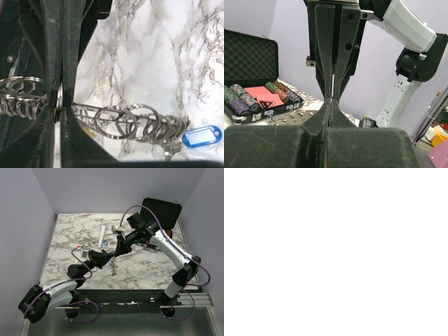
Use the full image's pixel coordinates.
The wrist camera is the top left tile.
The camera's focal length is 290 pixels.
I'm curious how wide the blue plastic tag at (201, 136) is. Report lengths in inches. 0.9 in
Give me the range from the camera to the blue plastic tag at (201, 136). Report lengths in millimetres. 372 mm
